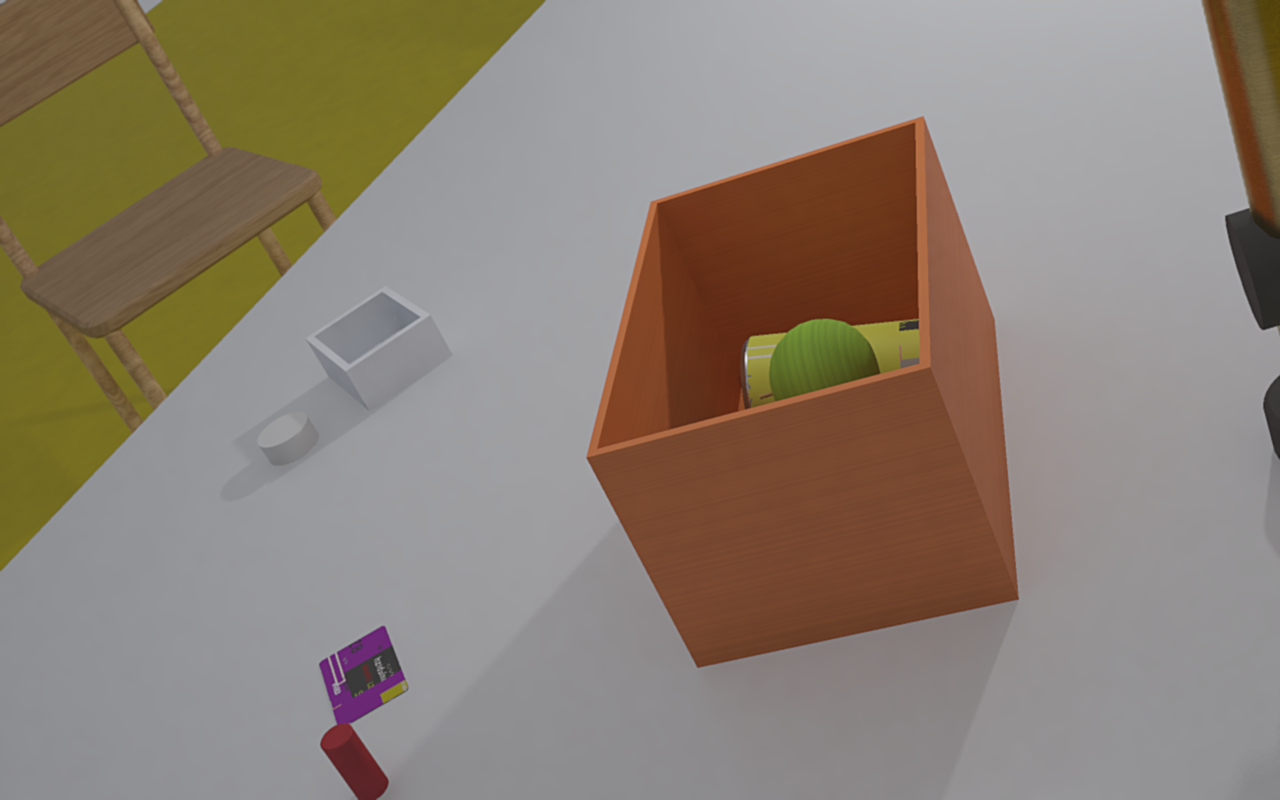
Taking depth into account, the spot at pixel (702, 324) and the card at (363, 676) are thirty-five centimetres apart.
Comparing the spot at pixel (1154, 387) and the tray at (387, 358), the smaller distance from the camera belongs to the spot at pixel (1154, 387).
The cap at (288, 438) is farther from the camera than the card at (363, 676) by thirty centimetres.
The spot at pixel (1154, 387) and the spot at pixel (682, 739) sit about thirty-eight centimetres from each other.
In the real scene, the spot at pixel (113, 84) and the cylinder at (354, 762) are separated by five hundred twelve centimetres, point to point.
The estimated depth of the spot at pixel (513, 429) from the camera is one hundred thirty-four centimetres.
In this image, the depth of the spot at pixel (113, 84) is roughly five hundred sixty-nine centimetres.
